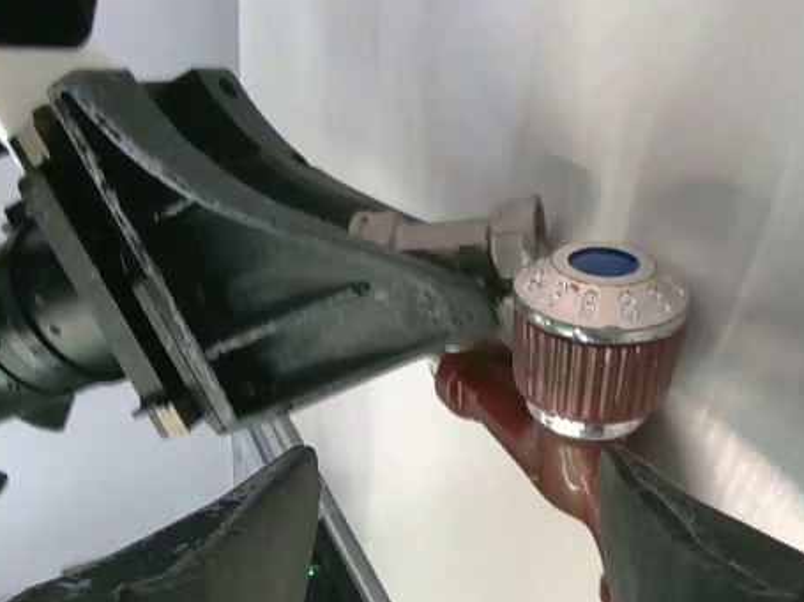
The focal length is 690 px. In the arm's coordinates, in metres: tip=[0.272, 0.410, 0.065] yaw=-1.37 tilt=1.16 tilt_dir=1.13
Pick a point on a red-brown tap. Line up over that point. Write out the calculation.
Red-brown tap: at (552, 421)
Where the gripper would land: (559, 435)
Offset right in the picture ≈ 0.000 m
Offset up in the picture ≈ 0.004 m
Picture right, in the arm's axes = (cos(yaw), sin(yaw)) = (cos(-1.37), sin(-1.37)) = (0.199, -0.980)
Picture up, in the arm's axes = (-sin(yaw), cos(yaw)) = (0.980, 0.199)
Move = offset right · picture right + offset up · picture up = 0.000 · (0.199, -0.980) + 0.004 · (0.980, 0.199) = (0.004, 0.001) m
Target = tip + move = (0.272, 0.410) + (0.004, 0.001) = (0.276, 0.411) m
Distance to move = √(0.004² + 0.001²) = 0.004 m
Lined up already (within 0.02 m)? 0.004 < 0.02, so yes
